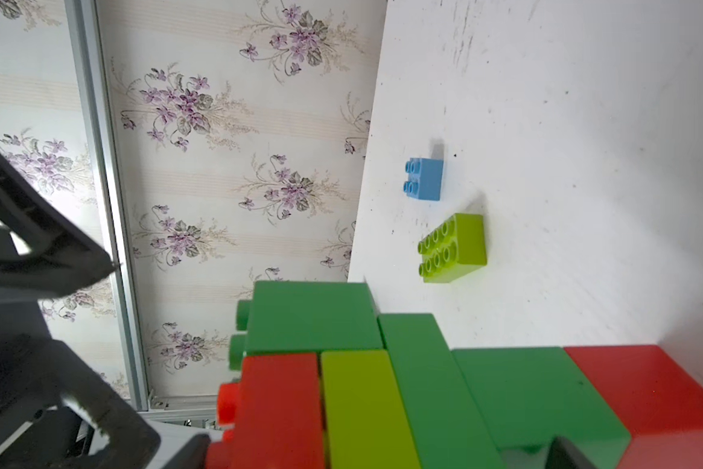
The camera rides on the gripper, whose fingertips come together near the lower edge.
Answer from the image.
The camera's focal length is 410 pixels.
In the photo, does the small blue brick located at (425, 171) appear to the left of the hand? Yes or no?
No.
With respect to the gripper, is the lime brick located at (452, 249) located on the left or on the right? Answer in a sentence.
That's right.
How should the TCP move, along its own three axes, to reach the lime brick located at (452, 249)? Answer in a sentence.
Move the gripper 4.6 cm right, 3.5 cm down and 15.7 cm forward.
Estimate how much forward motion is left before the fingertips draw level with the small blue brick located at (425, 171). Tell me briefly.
Estimated 23.7 cm.
